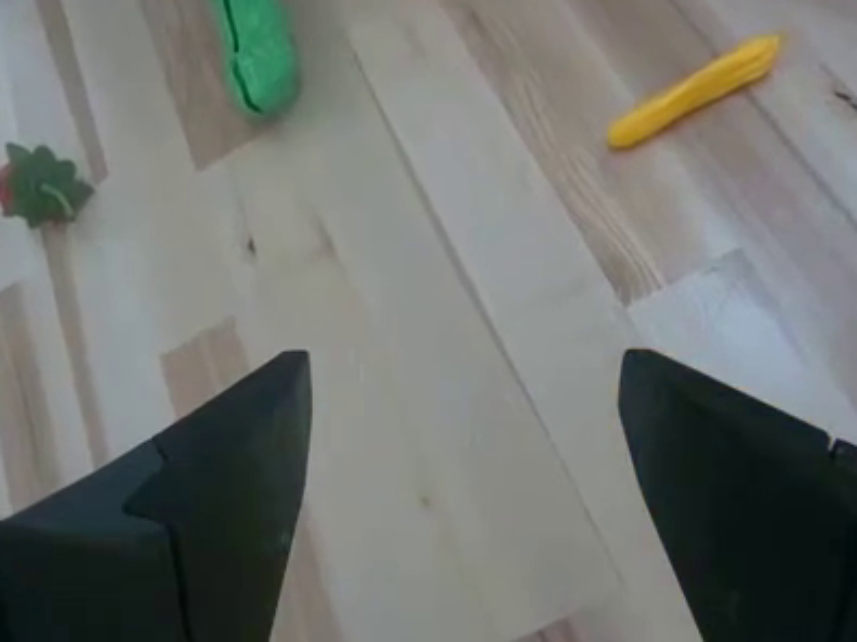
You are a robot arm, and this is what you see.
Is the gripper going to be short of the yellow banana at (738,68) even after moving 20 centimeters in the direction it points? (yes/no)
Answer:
no
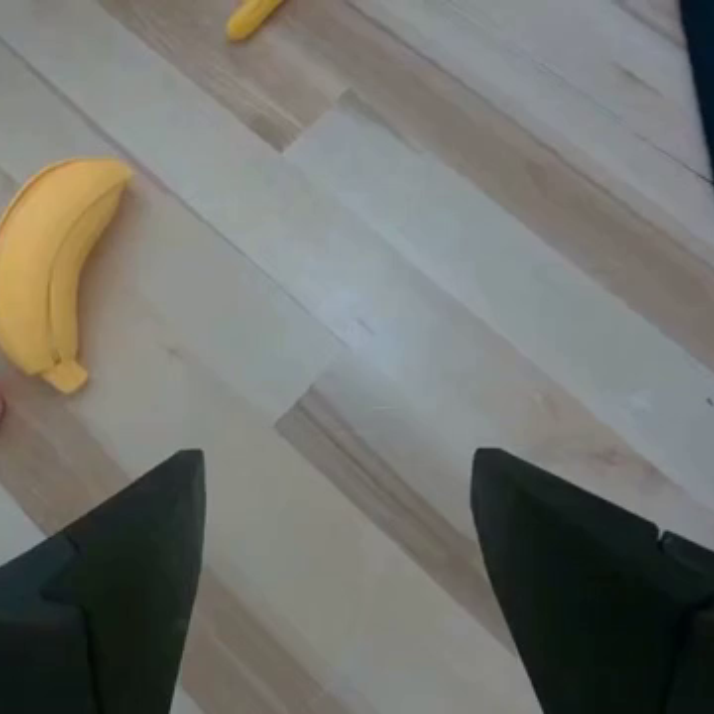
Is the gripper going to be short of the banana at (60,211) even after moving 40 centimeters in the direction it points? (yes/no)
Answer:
no
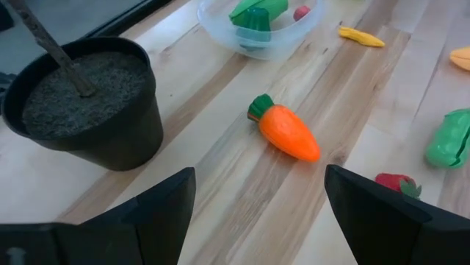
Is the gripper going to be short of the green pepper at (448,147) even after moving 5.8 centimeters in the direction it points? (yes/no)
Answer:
yes
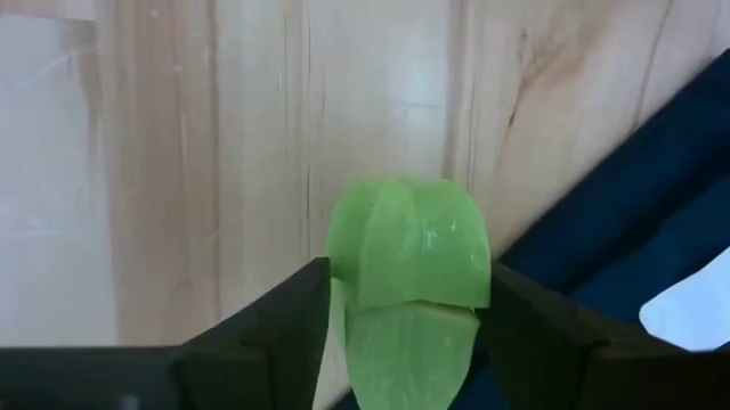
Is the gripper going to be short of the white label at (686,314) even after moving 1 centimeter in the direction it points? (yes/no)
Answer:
yes
